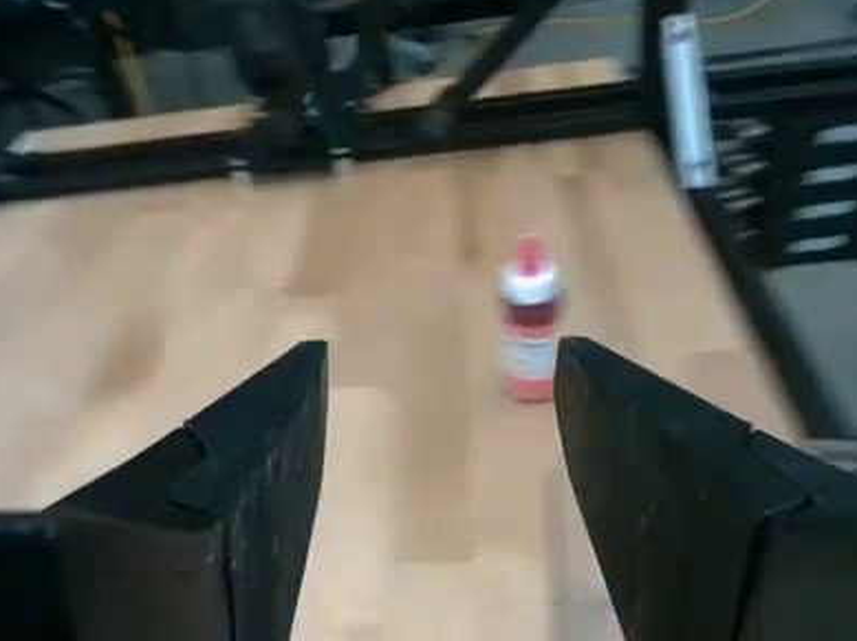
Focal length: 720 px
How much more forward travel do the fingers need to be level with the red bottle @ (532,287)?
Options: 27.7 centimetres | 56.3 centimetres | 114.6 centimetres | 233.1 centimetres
27.7 centimetres
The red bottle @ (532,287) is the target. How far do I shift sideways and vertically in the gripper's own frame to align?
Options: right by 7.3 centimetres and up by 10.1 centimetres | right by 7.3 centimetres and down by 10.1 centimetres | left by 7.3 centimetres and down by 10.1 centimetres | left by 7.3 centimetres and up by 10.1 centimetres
right by 7.3 centimetres and down by 10.1 centimetres
